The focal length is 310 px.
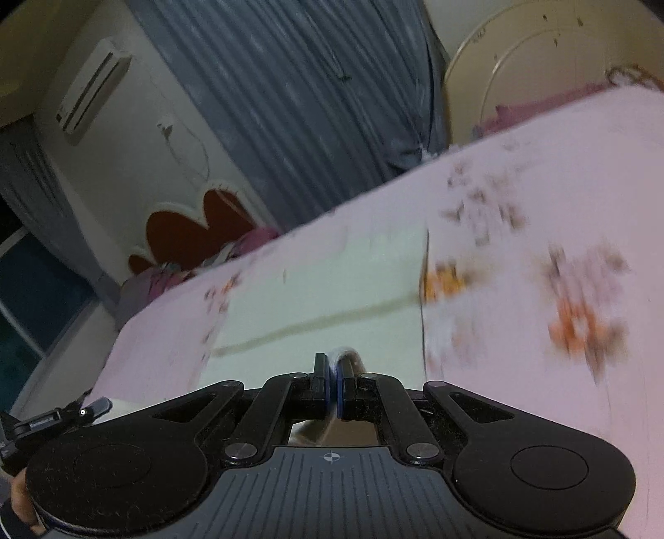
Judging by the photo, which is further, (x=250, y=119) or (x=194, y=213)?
(x=194, y=213)

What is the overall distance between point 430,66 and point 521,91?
0.547 metres

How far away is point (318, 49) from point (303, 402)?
168.8cm

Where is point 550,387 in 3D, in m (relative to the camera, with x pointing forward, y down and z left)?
(0.195, 0.084, -0.184)

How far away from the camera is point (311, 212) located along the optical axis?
1.849 m

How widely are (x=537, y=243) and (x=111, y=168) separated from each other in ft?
8.591

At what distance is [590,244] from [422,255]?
242 mm

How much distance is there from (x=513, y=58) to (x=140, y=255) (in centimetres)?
300.3

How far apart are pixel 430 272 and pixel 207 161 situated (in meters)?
1.845

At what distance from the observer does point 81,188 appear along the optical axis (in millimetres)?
1948

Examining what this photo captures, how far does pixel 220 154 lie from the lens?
1.743 m

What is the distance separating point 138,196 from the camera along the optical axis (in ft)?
6.453

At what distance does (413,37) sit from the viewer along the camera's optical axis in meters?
1.143

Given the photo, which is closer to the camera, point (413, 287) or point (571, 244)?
point (571, 244)

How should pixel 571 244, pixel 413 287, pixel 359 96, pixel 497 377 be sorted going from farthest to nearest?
pixel 359 96
pixel 413 287
pixel 571 244
pixel 497 377

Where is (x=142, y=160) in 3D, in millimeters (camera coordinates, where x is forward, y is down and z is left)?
(1795, -910, 1338)

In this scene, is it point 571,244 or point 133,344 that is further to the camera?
point 133,344

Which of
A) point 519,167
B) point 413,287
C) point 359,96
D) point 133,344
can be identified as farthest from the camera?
point 359,96

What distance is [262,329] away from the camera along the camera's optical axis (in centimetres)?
51.4

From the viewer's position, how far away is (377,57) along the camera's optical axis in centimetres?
125.6

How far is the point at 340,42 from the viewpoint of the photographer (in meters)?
1.221

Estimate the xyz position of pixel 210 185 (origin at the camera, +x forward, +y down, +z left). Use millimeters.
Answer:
(1854, -668, 775)

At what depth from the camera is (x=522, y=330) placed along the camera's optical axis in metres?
0.253
